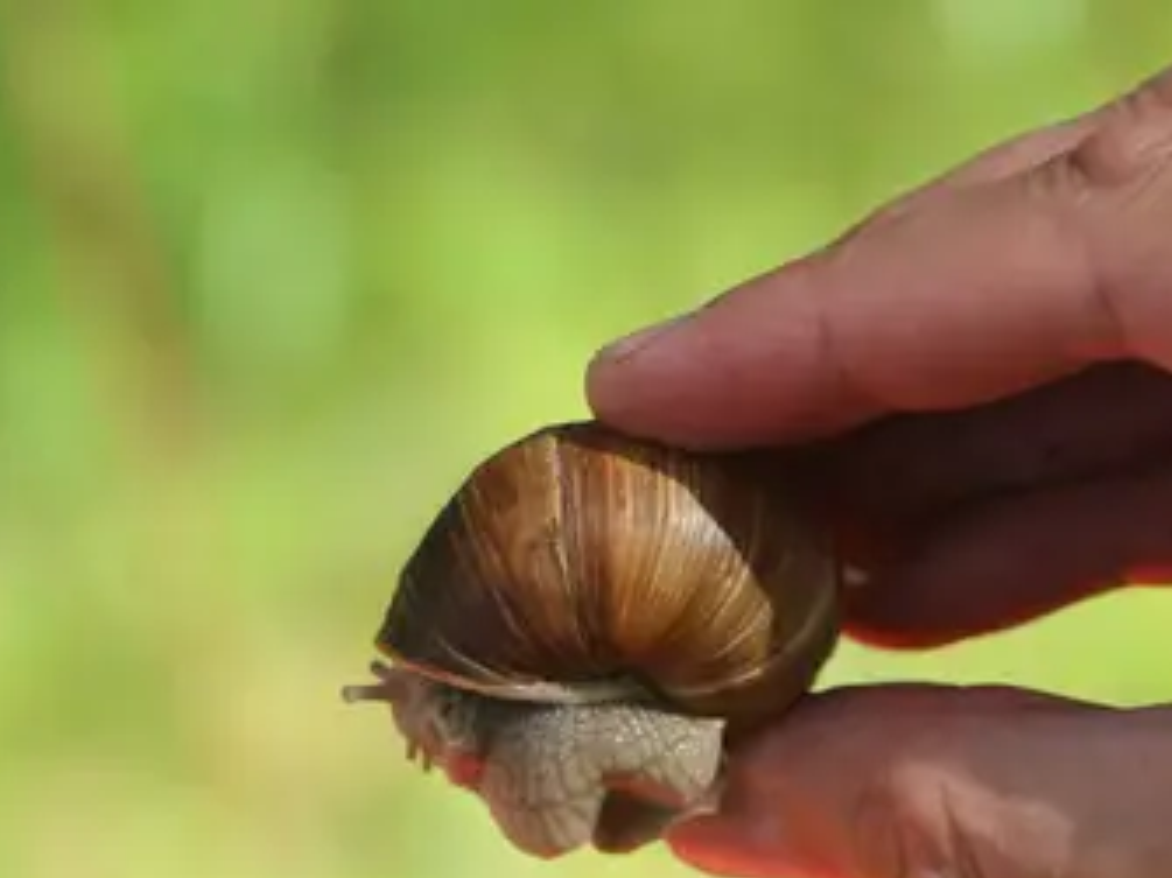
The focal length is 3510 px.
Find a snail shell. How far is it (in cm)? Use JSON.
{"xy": [603, 634], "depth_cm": 30.4}
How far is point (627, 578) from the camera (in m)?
0.30
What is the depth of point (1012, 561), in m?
0.34
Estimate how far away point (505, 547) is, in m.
0.30
